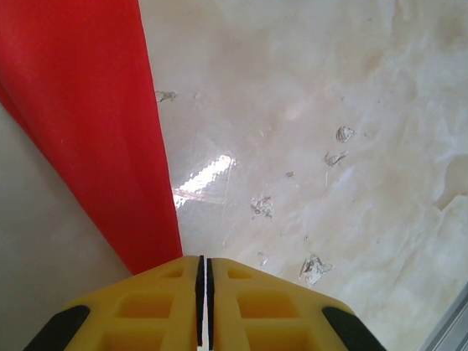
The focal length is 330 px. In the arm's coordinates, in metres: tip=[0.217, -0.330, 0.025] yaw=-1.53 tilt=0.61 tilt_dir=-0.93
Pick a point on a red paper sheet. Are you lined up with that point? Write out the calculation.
Red paper sheet: at (45, 22)
Going straight down, the gripper lands at: (186, 256)
Offset right in the picture ≈ -0.038 m
Offset up in the picture ≈ 0.066 m
Picture right, in the arm's axes = (cos(yaw), sin(yaw)) = (cos(-1.53), sin(-1.53)) = (0.041, -0.999)
Picture up, in the arm's axes = (-sin(yaw), cos(yaw)) = (0.999, 0.041)
Move = offset right · picture right + offset up · picture up = -0.038 · (0.041, -0.999) + 0.066 · (0.999, 0.041) = (0.064, 0.041) m
Target = tip + move = (0.217, -0.330) + (0.064, 0.041) = (0.281, -0.289) m
Length of the move = √(0.064² + 0.041²) = 0.076 m
Lined up (within 0.02 m)? 0.076 ≥ 0.02, so no
